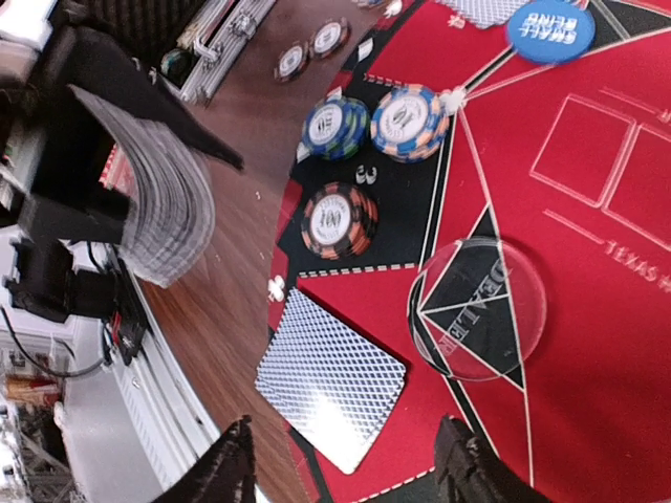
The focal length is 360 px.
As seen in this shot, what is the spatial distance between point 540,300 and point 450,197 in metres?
0.064

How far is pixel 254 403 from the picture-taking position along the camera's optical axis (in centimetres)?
21.6

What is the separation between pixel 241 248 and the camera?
0.844 feet

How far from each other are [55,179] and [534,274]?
0.203m

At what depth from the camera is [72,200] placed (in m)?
0.116

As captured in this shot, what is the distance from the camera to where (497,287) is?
0.138 m

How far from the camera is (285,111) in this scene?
26.3cm

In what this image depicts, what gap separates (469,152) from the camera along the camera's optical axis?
16.1cm

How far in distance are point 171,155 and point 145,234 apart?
0.024m

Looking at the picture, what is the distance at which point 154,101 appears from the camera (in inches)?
4.48

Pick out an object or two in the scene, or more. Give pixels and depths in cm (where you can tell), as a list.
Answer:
- single card (330, 377): 17.8 cm
- clear dealer disc (477, 310)

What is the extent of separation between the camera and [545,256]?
5.12 inches

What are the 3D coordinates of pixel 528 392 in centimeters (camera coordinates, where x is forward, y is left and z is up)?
(12.2, -7.6, -5.8)

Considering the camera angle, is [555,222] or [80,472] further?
[80,472]

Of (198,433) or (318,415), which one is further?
(198,433)

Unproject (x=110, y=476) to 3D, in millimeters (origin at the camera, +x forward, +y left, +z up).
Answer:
(357, 324, -321)

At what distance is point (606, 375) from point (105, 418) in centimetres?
54.8

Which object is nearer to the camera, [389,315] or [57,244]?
[389,315]
